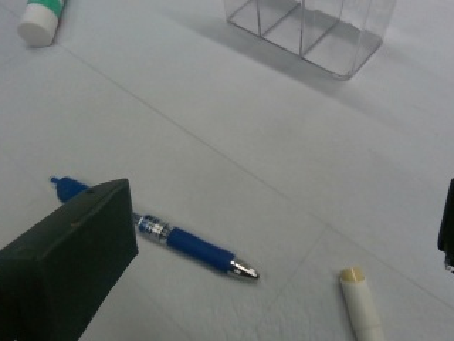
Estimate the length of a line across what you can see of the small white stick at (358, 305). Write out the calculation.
Real span ≈ 1.4 cm
Edges: (346, 309), (373, 302)
Span in pixels = √((373 − 346)² + (309 − 302)²) = 28 px
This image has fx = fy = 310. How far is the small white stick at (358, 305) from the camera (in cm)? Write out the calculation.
Depth = focal length × real span / span in pixels = 310 × 1.4 / 28 = 15.5 cm
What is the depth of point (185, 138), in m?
0.22
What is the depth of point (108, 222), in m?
0.07
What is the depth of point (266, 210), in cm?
18.8
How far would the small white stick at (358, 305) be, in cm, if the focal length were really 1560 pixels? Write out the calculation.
Depth = focal length × real span / span in pixels = 1560 × 1.4 / 28 = 78.0 cm
